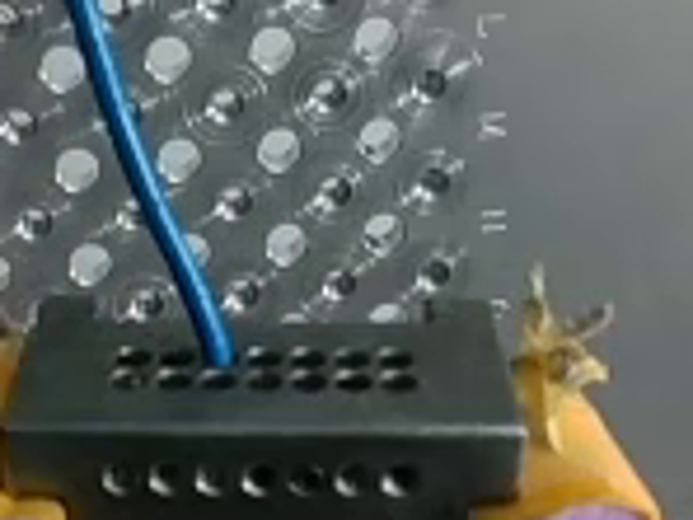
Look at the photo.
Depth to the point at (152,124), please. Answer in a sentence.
The depth is 0.299 m.
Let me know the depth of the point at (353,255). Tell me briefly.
Close to 0.317 m.
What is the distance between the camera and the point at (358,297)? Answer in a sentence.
It's about 0.321 m away.
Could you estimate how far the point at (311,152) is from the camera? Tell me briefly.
Depth: 0.307 m.
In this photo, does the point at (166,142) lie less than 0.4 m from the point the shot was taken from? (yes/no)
yes
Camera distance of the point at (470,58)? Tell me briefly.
Maybe 0.306 m.
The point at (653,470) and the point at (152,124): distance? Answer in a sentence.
It comes to 0.151 m.
